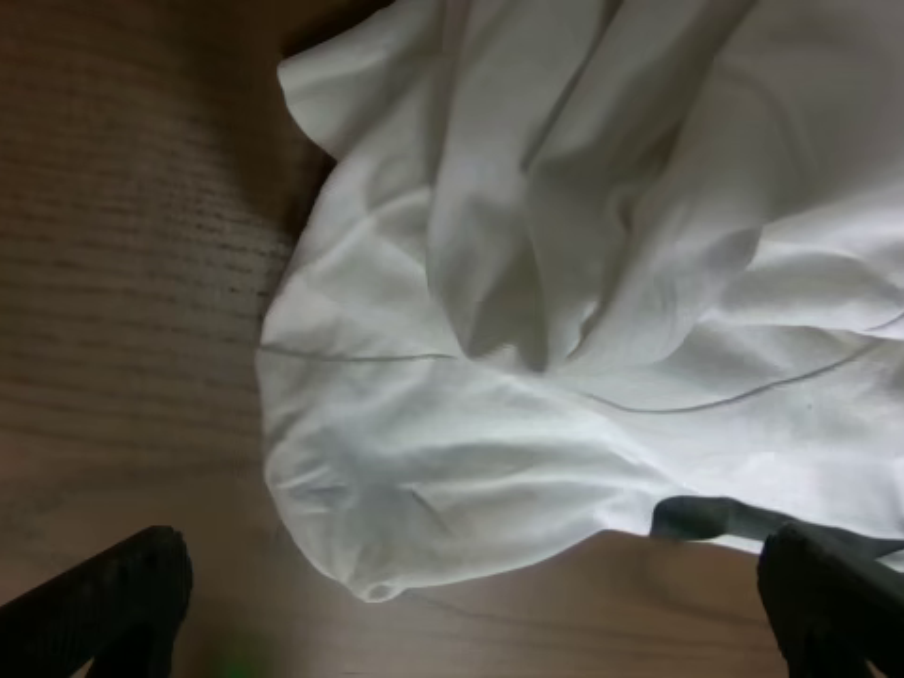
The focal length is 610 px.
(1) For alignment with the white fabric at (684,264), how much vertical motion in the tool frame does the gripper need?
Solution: You need 46 mm up.
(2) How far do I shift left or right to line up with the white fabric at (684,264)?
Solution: Should be 28 mm to the right.
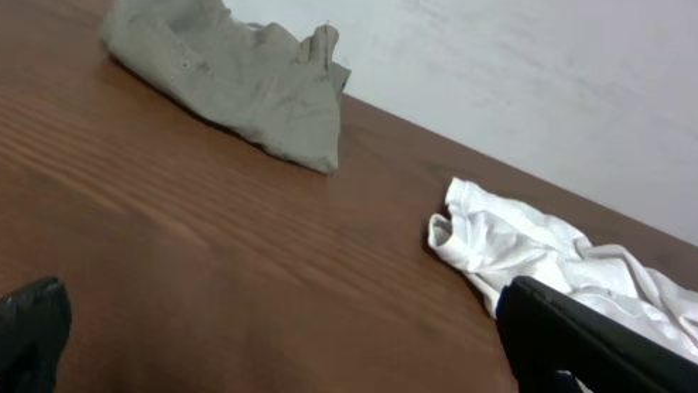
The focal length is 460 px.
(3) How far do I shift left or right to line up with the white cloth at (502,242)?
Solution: Should be 198 mm to the right.
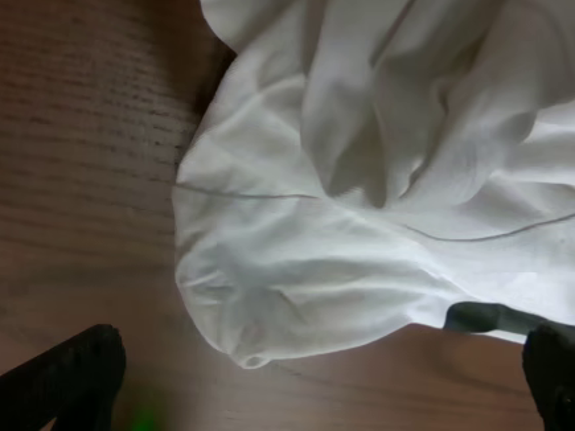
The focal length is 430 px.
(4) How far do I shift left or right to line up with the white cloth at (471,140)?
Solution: Should be 27 mm to the right.
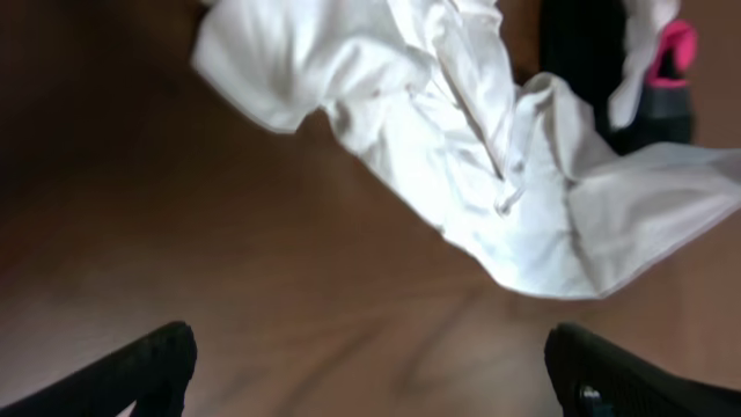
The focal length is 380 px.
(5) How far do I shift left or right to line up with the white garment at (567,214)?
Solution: Should be 206 mm to the right.
